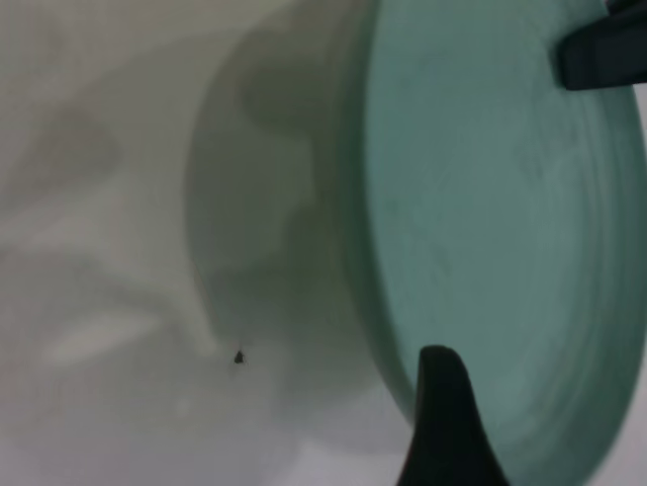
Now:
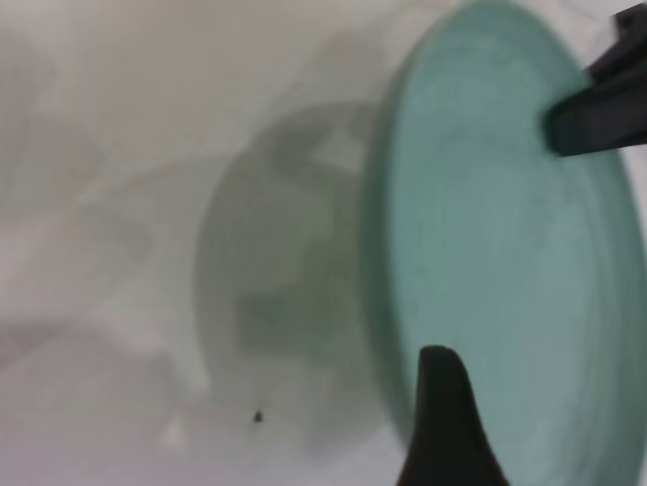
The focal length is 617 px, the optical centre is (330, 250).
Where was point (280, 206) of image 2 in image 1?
[268, 123]
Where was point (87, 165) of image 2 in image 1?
[43, 59]
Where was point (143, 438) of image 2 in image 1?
[109, 376]
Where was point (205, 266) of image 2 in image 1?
[182, 187]
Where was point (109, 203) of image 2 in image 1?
[70, 105]
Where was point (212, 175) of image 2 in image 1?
[191, 82]
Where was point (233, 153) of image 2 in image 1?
[215, 58]
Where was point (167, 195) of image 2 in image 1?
[138, 102]
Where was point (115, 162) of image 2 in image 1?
[77, 58]
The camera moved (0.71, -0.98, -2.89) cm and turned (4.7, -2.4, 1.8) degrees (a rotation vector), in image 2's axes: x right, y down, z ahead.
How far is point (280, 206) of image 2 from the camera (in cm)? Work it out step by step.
In image 1: (268, 123)
Lens distortion: small
With the camera's turn undone = (268, 123) rotated by (-4.7, 2.4, -1.8) degrees = (292, 177)
Shift in y = 177 − 206 = -29 px
Pixels from centre = 177 − 250 = -73 px
Depth = (focal length × move down − pixels from centre × move ahead) ÷ shift = (617 × (-0.98) − (-73) × (-2.89)) ÷ (-29) = (-604.66 − 210.97) ÷ (-29) = -815.63 ÷ (-29) = 28.1 cm
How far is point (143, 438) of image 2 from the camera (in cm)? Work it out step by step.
In image 1: (109, 376)
Lens distortion: small
With the camera's turn undone = (109, 376) rotated by (-4.7, 2.4, -1.8) degrees = (138, 434)
Shift in x = 138 − 143 = -5 px, too small to triangulate
Depth by eye ≈ 23.9 cm
